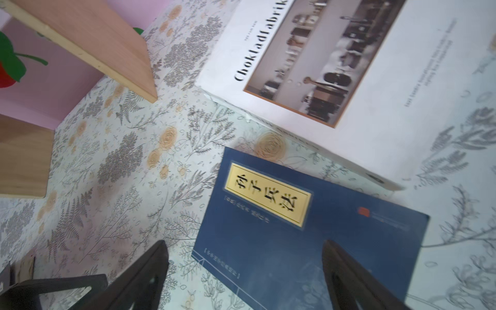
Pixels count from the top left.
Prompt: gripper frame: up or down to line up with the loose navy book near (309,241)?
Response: down

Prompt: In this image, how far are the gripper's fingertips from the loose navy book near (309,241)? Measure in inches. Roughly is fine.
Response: 3in

